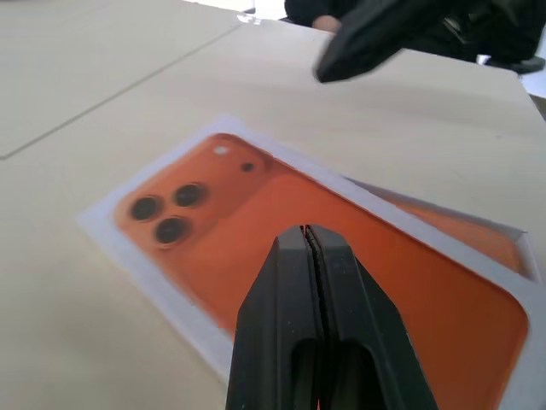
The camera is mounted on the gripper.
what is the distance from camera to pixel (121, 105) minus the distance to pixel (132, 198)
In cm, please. 8.8
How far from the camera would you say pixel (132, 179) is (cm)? 21.3
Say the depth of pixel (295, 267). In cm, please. 7.2
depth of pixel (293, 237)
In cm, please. 8.5
